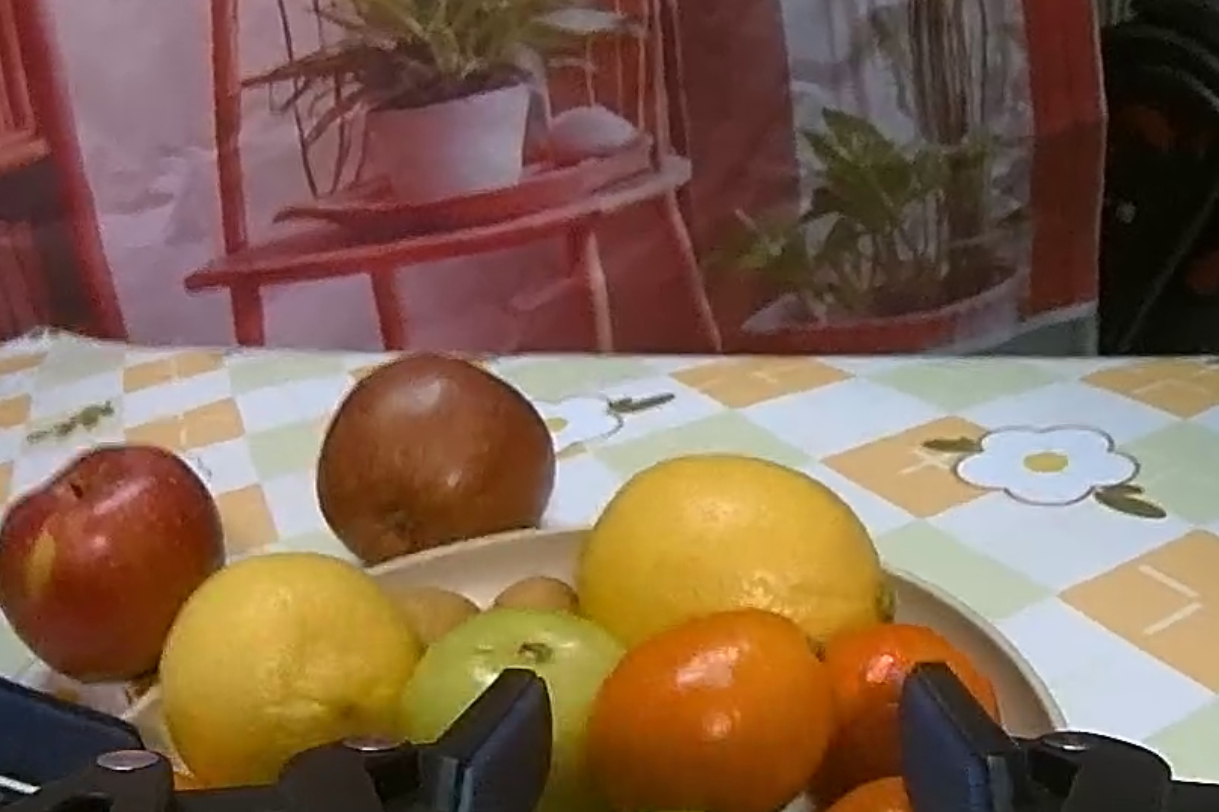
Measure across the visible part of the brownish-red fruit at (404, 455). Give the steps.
Actual size ≈ 6.4 cm
Opposite edges: (318, 475), (544, 423)
Apparent size = √((544 - 318)² + (475 - 423)²) = 232 px
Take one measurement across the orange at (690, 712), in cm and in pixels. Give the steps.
Actual size ≈ 3.9 cm
Opposite edges: (593, 702), (832, 727)
Apparent size = √((832 - 593)² + (727 - 702)²) = 240 px
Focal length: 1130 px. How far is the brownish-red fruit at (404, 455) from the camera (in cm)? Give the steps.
Depth = focal length · actual size / apparent size = 1130 · 6.4 / 232 = 31.2 cm
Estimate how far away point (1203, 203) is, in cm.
116.1
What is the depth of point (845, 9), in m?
1.031
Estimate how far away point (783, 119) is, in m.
1.047
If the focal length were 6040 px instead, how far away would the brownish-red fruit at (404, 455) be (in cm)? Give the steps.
Depth = focal length · actual size / apparent size = 6040 · 6.4 / 232 = 166.6 cm
